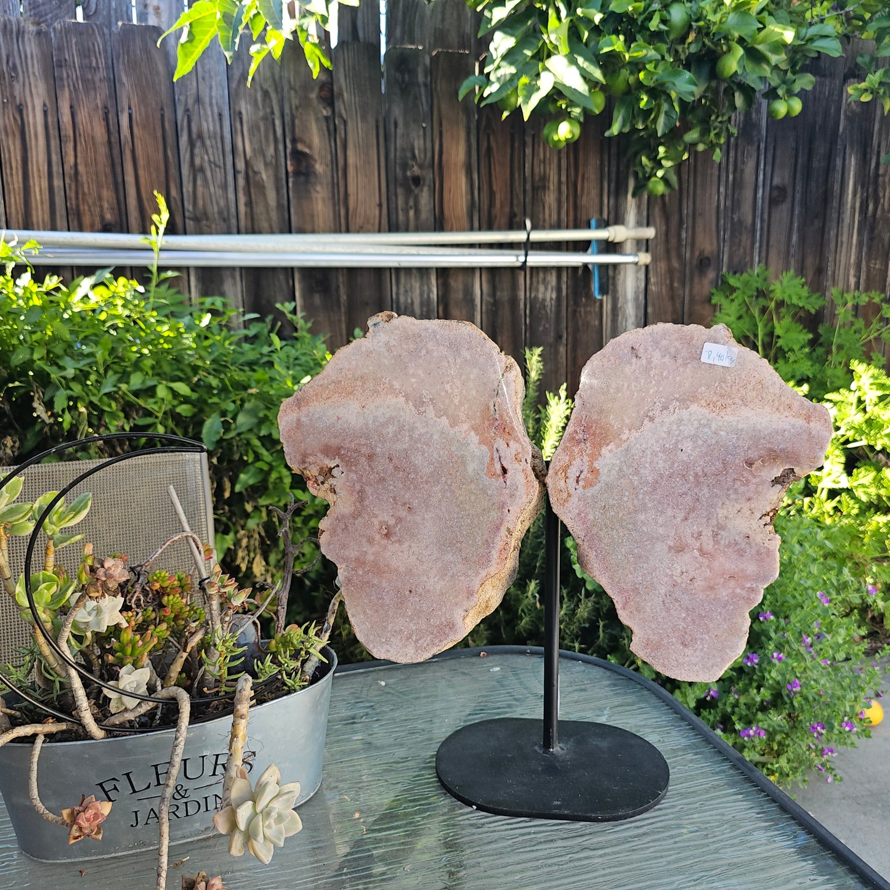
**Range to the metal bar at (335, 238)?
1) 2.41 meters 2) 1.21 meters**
1

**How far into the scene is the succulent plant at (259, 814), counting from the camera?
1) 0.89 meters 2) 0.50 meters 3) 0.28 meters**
1

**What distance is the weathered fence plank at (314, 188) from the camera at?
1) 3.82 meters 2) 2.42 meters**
2

